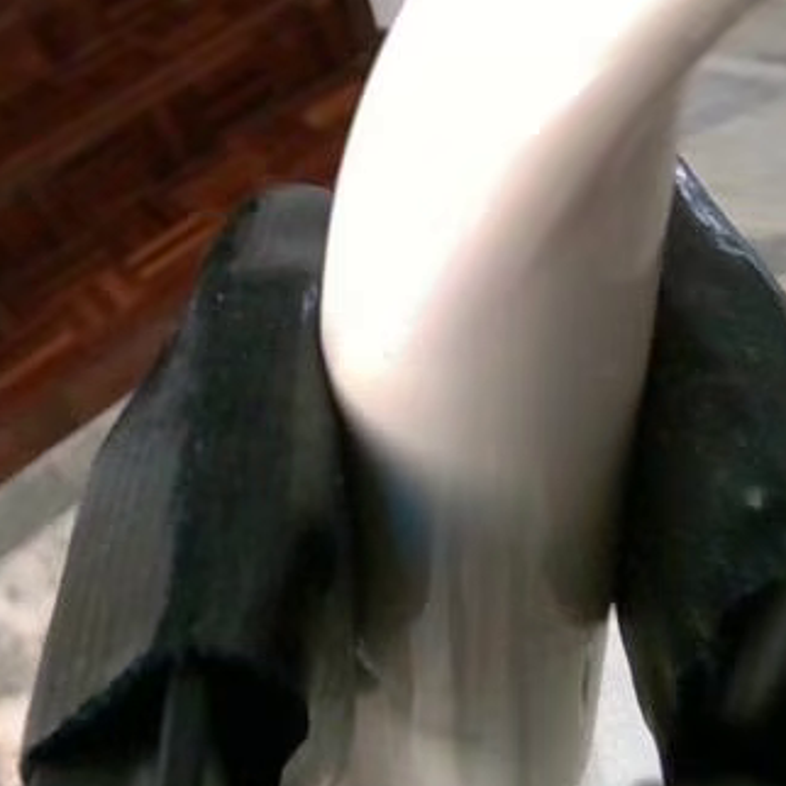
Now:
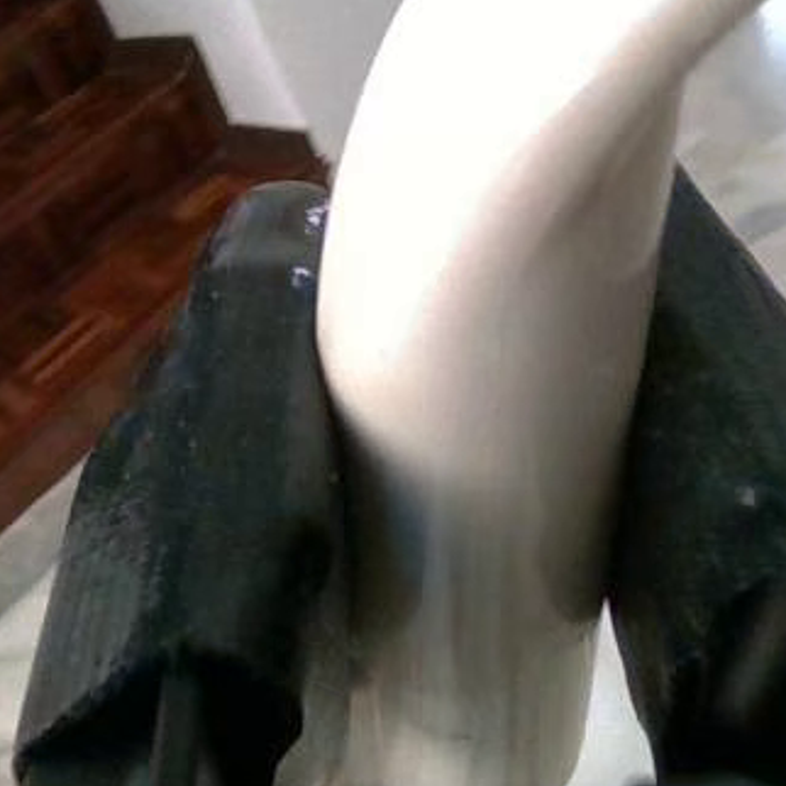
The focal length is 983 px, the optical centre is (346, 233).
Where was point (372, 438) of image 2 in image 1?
moved
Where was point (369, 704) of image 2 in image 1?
moved
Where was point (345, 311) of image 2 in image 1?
on the gripper
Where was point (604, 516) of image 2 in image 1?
on the gripper
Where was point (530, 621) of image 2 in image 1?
on the gripper
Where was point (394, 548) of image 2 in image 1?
on the gripper
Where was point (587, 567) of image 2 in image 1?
on the gripper
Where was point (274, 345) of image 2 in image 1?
on the gripper
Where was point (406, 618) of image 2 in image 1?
on the gripper
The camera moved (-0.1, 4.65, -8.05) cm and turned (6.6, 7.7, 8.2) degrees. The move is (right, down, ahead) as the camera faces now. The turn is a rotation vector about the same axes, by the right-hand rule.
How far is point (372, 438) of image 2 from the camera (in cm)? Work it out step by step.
Same point in image 1: it moved, so can't triangulate
Depth by eye ~ 6.3 cm
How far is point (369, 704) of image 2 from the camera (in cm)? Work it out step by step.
Same point in image 1: it moved, so can't triangulate
Depth by eye ~ 7.6 cm
